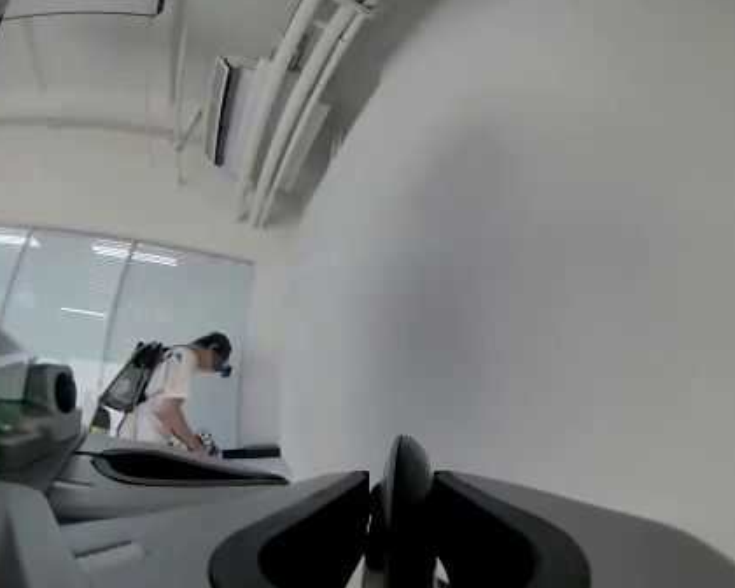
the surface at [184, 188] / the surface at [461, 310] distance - 282.3 centimetres
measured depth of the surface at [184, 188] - 227.2 centimetres
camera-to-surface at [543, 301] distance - 33.4 centimetres
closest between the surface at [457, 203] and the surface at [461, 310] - the surface at [461, 310]
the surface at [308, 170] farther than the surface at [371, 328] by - 156.5 centimetres
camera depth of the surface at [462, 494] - 7.0 centimetres
